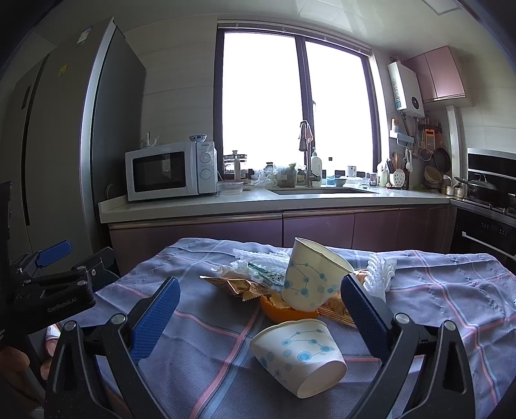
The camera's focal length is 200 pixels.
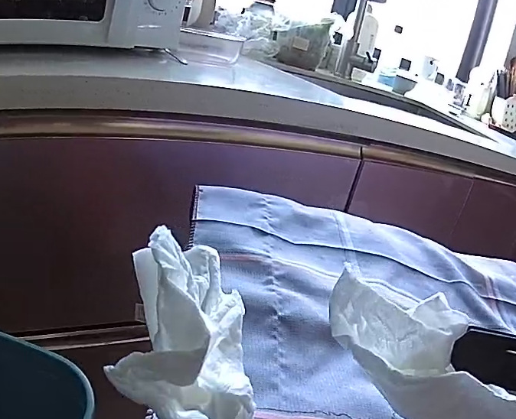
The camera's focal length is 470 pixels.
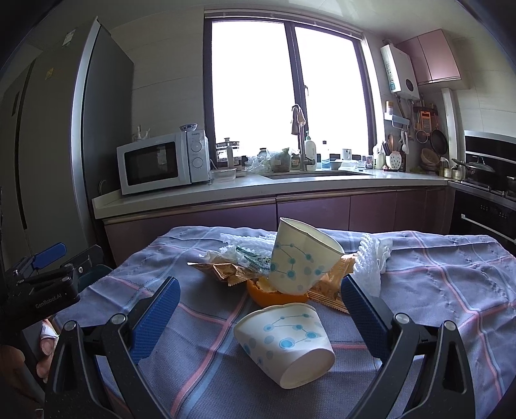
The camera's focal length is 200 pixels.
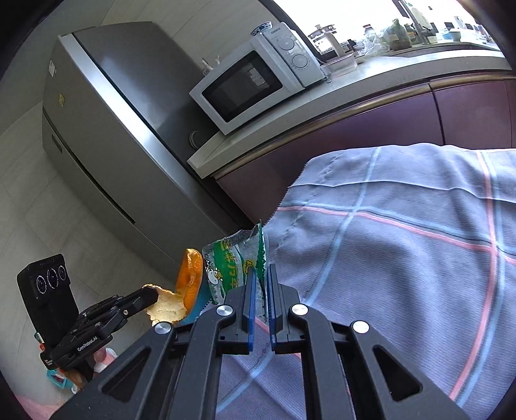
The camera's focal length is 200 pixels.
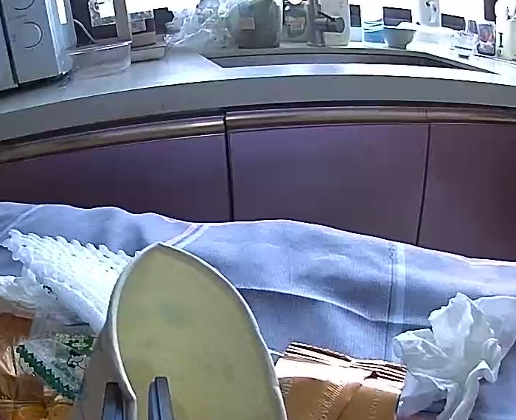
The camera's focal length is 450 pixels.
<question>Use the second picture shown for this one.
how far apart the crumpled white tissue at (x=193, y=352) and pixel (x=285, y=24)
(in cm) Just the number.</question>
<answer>117</answer>
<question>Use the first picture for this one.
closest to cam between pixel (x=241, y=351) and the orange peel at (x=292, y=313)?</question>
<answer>pixel (x=241, y=351)</answer>
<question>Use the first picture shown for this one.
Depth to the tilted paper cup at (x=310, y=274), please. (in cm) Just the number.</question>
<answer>22</answer>
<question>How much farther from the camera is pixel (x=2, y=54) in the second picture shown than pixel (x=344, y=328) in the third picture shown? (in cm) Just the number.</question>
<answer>39</answer>
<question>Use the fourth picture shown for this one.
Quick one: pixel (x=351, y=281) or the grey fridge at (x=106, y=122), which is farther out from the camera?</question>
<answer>grey fridge at (x=106, y=122)</answer>
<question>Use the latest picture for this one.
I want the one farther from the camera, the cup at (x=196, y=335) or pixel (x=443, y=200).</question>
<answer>pixel (x=443, y=200)</answer>
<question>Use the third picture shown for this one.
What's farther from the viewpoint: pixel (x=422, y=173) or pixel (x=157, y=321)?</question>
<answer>pixel (x=422, y=173)</answer>
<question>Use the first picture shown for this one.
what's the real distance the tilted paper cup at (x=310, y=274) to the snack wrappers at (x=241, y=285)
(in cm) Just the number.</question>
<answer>11</answer>
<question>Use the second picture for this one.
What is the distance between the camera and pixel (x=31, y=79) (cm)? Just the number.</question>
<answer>47</answer>
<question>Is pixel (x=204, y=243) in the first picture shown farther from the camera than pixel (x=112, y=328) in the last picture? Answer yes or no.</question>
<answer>Yes</answer>
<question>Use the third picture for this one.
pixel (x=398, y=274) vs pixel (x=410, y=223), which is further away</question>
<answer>pixel (x=410, y=223)</answer>
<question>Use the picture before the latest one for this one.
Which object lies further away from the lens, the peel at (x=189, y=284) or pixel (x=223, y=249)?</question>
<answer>peel at (x=189, y=284)</answer>
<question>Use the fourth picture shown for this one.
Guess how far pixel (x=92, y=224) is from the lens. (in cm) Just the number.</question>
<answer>105</answer>
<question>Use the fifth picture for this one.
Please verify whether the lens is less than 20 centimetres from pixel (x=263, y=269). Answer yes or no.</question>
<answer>No</answer>
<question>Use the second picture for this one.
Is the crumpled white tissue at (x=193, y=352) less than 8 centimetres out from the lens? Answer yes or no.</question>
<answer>No</answer>
